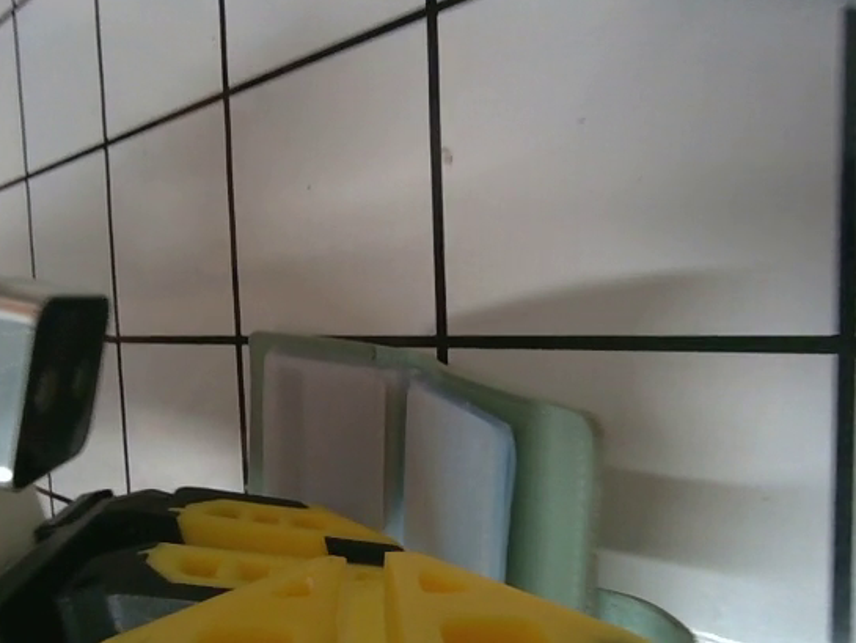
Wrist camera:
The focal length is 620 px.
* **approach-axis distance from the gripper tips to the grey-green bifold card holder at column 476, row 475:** 0.071 meters.
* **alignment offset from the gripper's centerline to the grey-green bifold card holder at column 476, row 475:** Right 0.032 meters / down 0.033 meters.
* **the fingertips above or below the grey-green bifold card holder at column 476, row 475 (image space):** Below.
